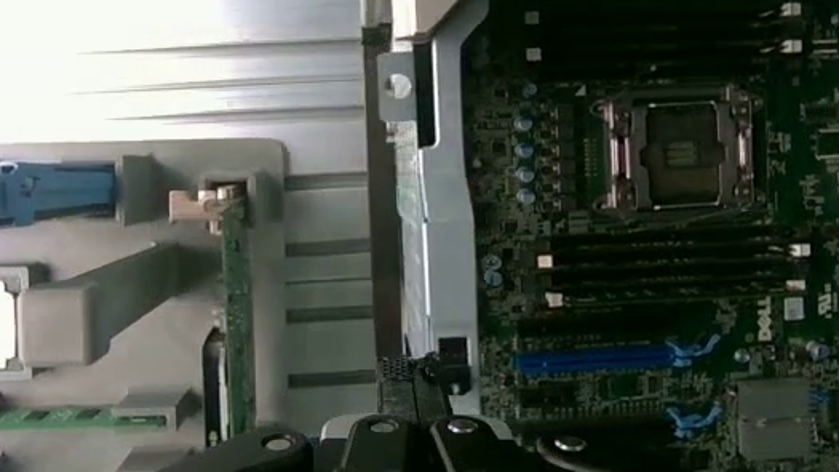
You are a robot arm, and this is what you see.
Moving at the same steady speed straight from the camera, which could the gripper reach first, the processor socket or the grey metal bracket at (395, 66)?
the grey metal bracket

Which of the processor socket or the grey metal bracket would a right-to-left scan of the image pass over second?
the grey metal bracket

If the image were rotated by four quarter turns, would the processor socket sit on the left or right?
right

A robot reported the processor socket as the less distant object compared with the grey metal bracket. Was that report accurate?
no

